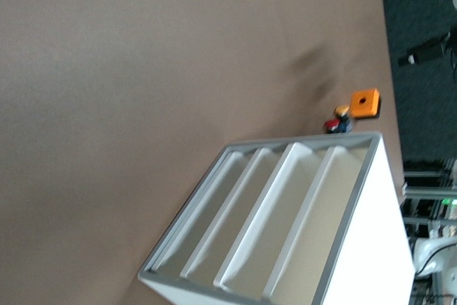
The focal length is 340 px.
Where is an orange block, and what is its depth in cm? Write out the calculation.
Location: (365, 101)
Opposite edges: (351, 104), (380, 102)
Size in pixels = sqrt((380 - 351)^2 + (104 - 102)^2) = 29 px
Actual size ≈ 8.9 cm
Depth = focal length * actual size / size in pixels = 340 * 8.9 / 29 = 104.3 cm
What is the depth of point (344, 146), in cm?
50.3
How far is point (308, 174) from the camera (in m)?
0.529
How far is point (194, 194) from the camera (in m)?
0.564
